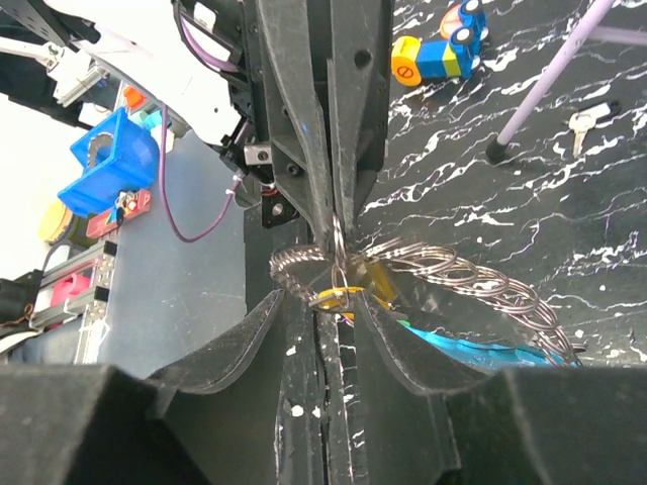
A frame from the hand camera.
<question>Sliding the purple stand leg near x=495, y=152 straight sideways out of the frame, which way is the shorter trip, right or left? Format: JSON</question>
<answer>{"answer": "right"}</answer>
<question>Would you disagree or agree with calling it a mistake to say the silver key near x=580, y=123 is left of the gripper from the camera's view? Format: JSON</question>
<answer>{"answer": "agree"}</answer>
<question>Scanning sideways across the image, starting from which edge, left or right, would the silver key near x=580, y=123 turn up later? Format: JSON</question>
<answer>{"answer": "left"}</answer>
